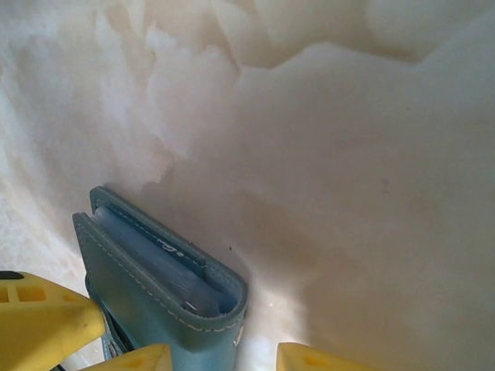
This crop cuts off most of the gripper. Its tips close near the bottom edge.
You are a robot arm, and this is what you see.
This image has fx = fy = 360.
### Under 1 centimeter from my fingertips to the card holder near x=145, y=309?
Nope

